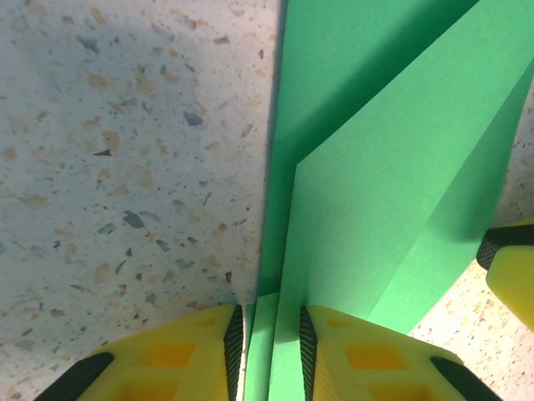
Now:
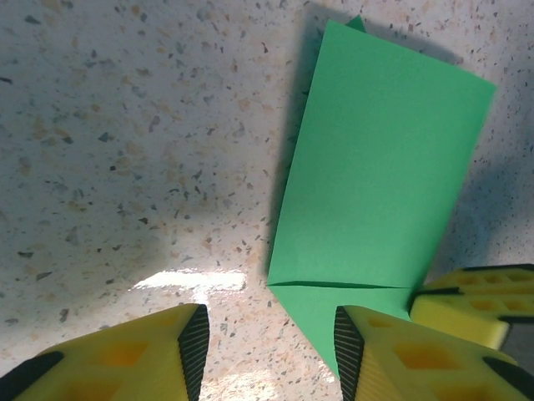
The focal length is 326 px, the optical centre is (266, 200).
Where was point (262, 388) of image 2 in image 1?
out of view
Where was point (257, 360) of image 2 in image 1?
out of view
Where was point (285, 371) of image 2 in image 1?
out of view
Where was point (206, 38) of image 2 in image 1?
out of view
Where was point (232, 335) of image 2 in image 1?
out of view
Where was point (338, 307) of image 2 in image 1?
on the gripper
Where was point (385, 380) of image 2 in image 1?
on the gripper
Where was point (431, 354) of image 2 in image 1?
on the gripper
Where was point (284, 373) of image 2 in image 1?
out of view
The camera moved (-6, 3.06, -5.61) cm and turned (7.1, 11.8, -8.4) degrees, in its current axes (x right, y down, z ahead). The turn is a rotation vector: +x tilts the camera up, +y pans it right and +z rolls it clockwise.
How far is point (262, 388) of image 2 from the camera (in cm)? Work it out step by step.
In image 1: out of view, so can't triangulate
Depth by eye ≈ 14.7 cm
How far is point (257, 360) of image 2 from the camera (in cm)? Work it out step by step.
In image 1: out of view, so can't triangulate
Depth by eye ≈ 14.1 cm
